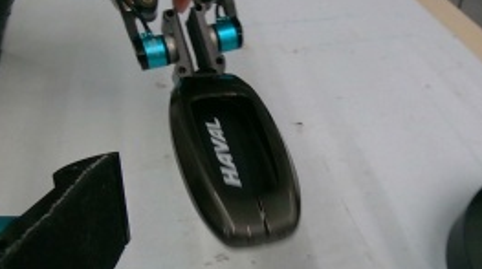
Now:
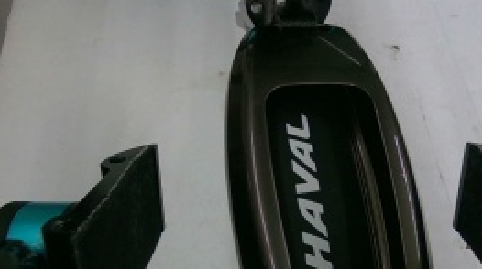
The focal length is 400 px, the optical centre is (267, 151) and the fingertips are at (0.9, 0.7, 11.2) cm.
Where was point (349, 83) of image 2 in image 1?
[238, 93]
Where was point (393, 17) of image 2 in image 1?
[295, 103]
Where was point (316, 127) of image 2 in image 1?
[224, 123]
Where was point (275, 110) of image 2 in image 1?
[198, 115]
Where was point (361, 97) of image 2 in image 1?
[248, 105]
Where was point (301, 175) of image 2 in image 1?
[217, 143]
